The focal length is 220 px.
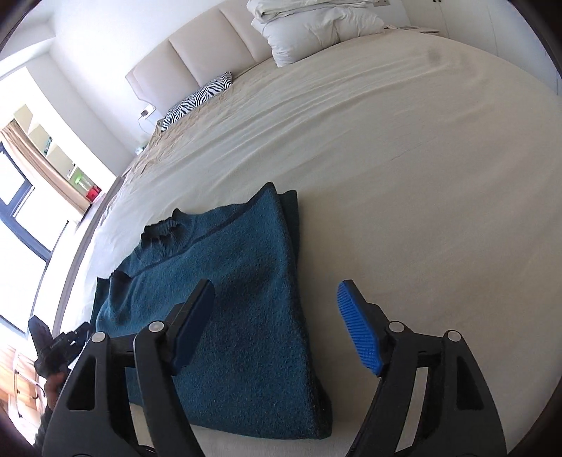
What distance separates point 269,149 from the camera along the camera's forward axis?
360 mm

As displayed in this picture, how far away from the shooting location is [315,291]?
176mm

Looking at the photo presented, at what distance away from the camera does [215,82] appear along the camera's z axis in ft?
4.003

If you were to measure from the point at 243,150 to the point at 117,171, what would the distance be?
2.037 m

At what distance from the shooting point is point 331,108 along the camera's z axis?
13.83 inches

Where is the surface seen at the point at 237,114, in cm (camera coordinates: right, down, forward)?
(-11.8, -35.5, 61.7)

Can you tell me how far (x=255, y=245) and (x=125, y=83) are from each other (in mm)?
2212

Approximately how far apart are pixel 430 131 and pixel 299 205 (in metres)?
0.204

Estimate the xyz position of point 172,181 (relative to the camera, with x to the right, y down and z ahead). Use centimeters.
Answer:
(-27.1, -12.0, 52.3)

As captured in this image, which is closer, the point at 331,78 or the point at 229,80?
the point at 331,78

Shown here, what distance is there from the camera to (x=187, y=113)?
49.73 inches

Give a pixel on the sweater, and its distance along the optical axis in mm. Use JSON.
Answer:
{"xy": [239, 281], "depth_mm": 204}

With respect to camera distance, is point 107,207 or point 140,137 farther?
point 140,137

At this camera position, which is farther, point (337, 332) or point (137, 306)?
point (137, 306)

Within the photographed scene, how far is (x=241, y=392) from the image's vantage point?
132 millimetres

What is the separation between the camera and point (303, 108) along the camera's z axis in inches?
15.88

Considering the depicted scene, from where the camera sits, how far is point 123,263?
38.7 centimetres

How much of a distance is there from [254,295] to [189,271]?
10.8cm
